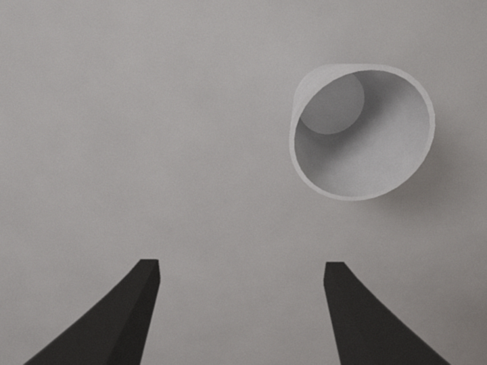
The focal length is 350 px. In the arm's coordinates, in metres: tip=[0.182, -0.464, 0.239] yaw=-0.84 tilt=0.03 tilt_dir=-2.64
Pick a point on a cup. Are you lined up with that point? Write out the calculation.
Cup: at (359, 129)
Where the gripper would land: (245, 122)
Gap right in the image ≈ 0.092 m
Gap up in the image ≈ 0.001 m
Image right, in the arm's axes = (cos(yaw), sin(yaw)) = (cos(-0.84), sin(-0.84)) = (0.667, -0.745)
Image up, in the arm's axes = (-sin(yaw), cos(yaw)) = (0.745, 0.667)
Move = gap right × image right + gap up × image up = 0.092 × (0.667, -0.745) + 0.001 × (0.745, 0.667) = (0.062, -0.068) m
New position = tip + move = (0.182, -0.464) + (0.062, -0.068) = (0.244, -0.532) m
Length of the move = √(0.062² + (-0.068)²) = 0.092 m
Lined up (within 0.02 m)? 0.092 ≥ 0.02, so no
